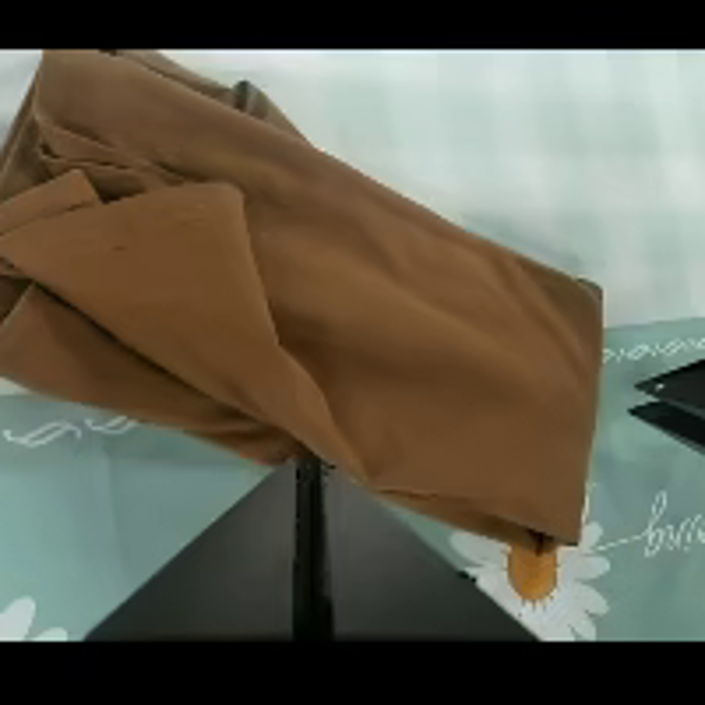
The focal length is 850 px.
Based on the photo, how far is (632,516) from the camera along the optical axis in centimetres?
53.0

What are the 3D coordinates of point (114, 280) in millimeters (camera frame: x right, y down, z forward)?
(-101, -31, 357)

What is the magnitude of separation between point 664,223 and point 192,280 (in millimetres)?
366

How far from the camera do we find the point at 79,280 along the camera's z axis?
1.155 feet

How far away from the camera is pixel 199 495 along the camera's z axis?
39.1 cm

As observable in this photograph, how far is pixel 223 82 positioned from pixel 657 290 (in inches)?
12.66

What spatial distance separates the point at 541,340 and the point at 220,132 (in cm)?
21.6

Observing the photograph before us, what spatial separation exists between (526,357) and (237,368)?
181 mm

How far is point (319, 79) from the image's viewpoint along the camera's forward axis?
464 millimetres

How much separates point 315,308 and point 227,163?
0.264ft

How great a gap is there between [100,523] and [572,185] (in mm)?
362

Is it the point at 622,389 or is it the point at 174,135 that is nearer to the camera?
the point at 174,135

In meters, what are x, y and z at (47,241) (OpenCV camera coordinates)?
(-0.126, -0.046, 0.348)

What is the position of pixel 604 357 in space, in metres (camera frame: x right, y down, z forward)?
(0.159, 0.003, 0.542)

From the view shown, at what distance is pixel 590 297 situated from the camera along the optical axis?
0.52 metres

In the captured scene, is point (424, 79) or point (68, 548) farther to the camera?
point (424, 79)

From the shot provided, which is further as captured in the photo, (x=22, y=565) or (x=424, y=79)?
(x=424, y=79)

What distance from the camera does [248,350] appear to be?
0.38 m

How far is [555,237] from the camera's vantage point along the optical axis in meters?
0.54

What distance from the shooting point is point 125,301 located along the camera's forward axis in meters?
0.36

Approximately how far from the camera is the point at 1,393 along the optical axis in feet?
1.16
